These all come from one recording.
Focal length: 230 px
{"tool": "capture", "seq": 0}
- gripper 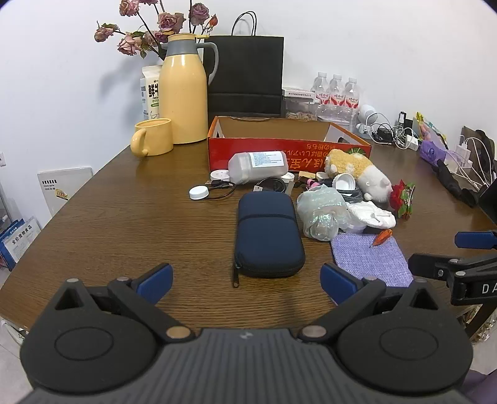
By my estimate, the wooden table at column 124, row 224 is 29.2 cm from the camera.
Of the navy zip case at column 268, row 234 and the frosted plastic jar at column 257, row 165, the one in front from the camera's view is the navy zip case.
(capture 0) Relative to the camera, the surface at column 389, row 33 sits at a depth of 61.2 cm.
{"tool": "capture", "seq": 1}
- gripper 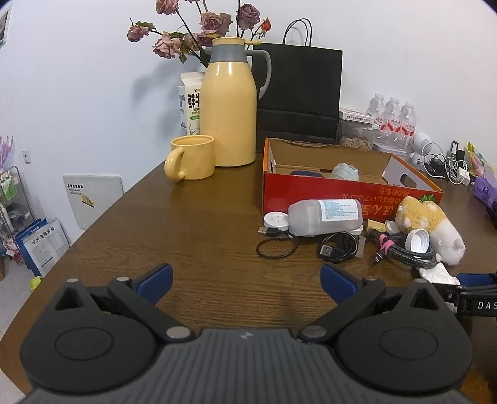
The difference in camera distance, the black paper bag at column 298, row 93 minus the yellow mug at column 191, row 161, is 12.6 cm.
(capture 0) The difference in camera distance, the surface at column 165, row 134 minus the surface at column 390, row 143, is -24.2 cm.
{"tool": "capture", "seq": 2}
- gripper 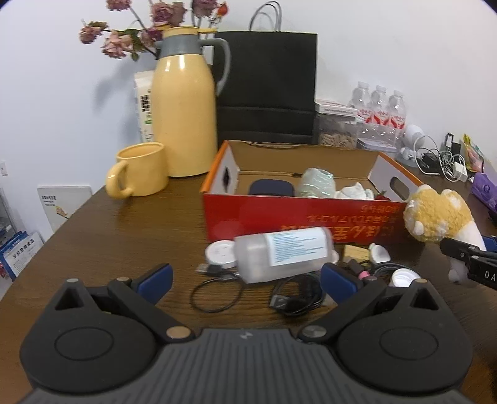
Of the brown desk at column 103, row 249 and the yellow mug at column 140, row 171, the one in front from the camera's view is the brown desk.
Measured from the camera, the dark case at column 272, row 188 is 35.4 cm away.
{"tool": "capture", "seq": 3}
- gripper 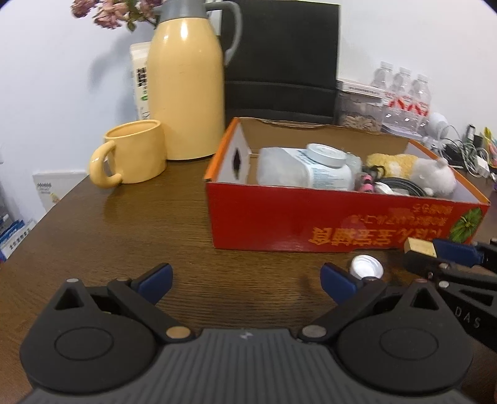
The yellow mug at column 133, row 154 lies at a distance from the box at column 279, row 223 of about 23.4 cm.
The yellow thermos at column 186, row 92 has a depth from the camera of 32.6 cm.
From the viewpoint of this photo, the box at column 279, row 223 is 18.7 cm away.
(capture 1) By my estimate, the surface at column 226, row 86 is 45.8 cm from the camera.
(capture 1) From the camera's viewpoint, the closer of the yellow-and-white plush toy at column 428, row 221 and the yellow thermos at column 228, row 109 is the yellow-and-white plush toy.
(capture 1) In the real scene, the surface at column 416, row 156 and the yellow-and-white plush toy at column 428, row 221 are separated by 55.8 cm, point to point.
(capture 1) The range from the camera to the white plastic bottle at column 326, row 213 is 26.3 cm.
